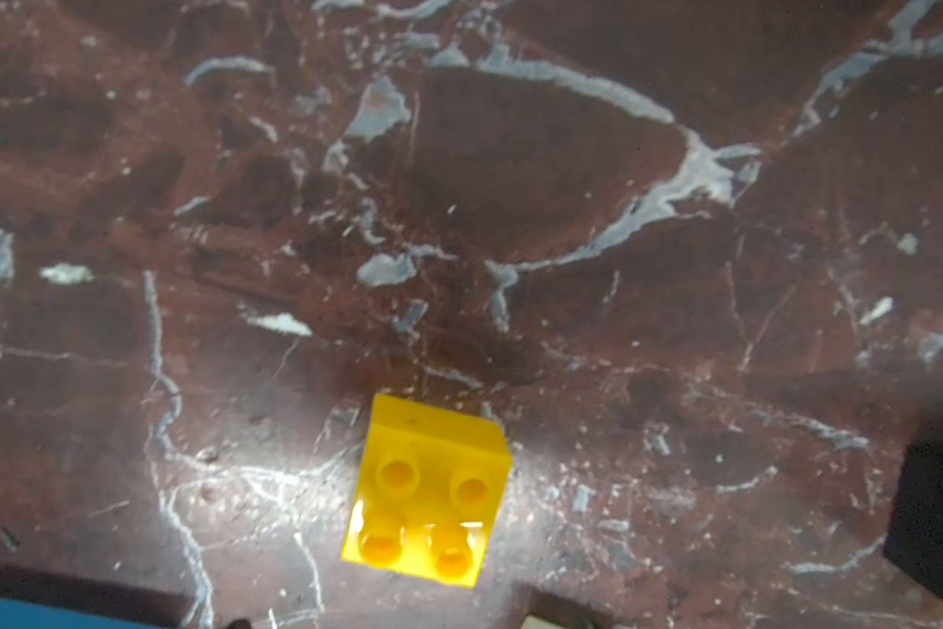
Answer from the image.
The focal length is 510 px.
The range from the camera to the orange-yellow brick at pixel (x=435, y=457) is 4.3 inches.
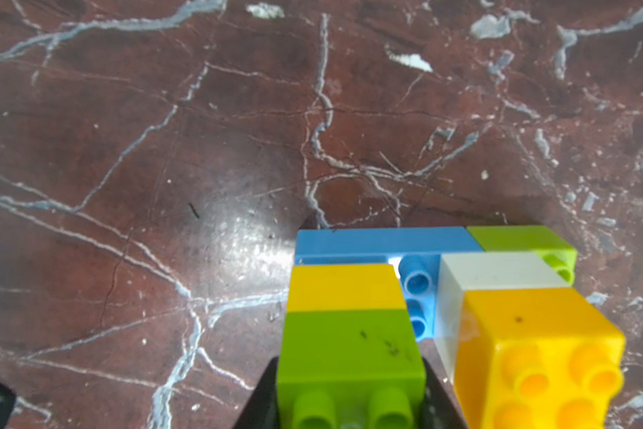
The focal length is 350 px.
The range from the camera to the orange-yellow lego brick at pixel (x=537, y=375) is 3.2 inches.
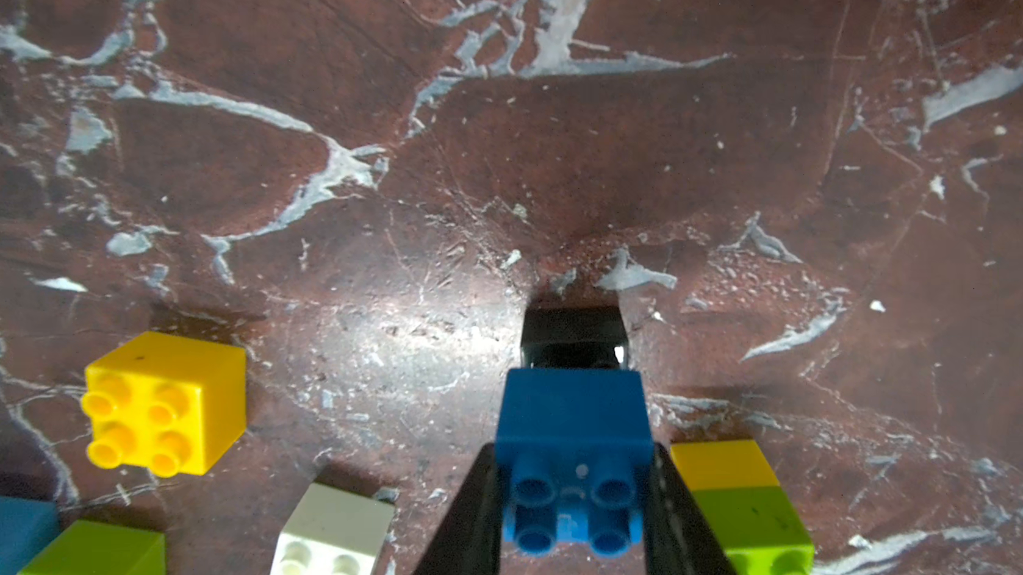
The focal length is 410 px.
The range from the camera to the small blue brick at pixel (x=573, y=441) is 3.3 inches.
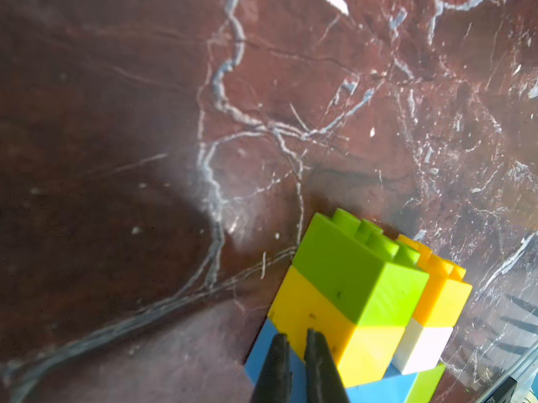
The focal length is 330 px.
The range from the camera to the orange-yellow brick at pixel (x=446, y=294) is 5.2 inches.
